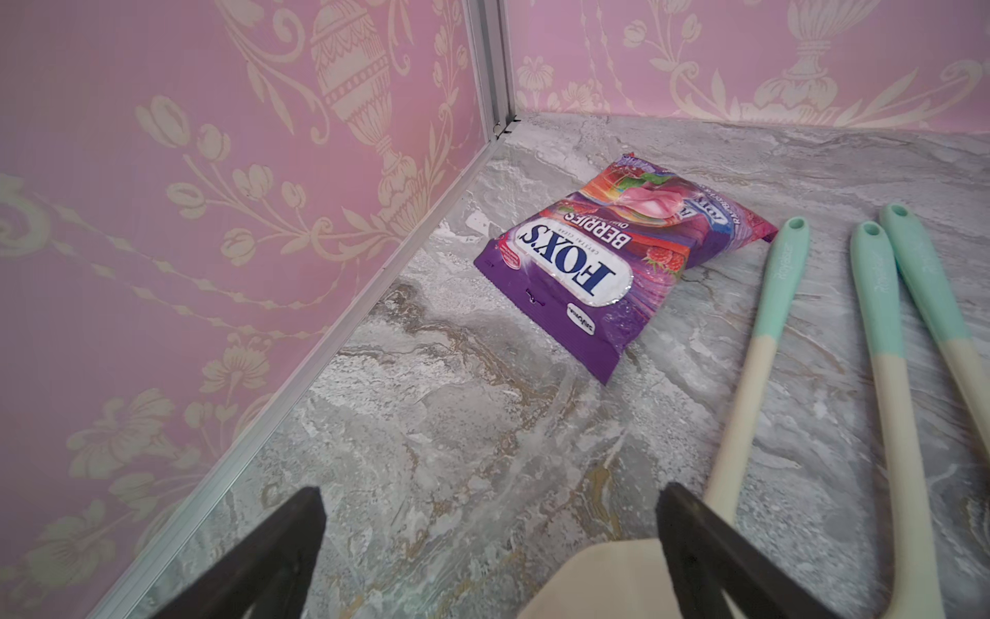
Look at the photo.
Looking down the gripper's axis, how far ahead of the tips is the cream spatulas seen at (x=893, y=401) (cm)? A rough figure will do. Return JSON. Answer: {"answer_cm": 7}
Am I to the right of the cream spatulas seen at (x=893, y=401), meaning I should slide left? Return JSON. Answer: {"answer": false}
